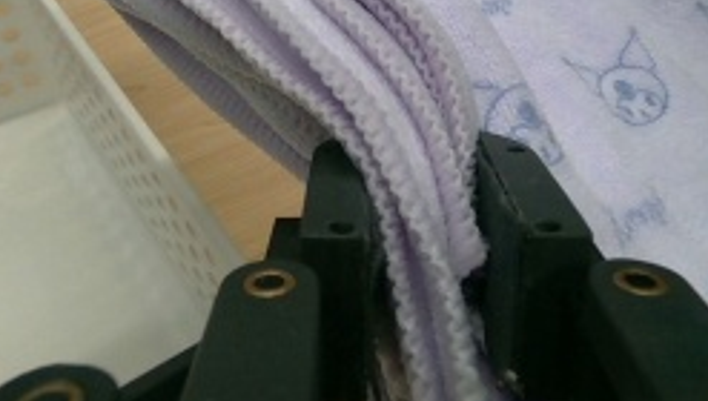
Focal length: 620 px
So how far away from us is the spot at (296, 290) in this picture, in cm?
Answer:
7.0cm
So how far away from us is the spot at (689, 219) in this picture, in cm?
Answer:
15.9cm
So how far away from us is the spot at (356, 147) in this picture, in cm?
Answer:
9.1cm
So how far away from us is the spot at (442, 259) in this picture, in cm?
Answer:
8.8cm
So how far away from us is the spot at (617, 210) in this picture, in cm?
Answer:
15.0cm
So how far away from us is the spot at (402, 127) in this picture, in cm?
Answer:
9.2cm
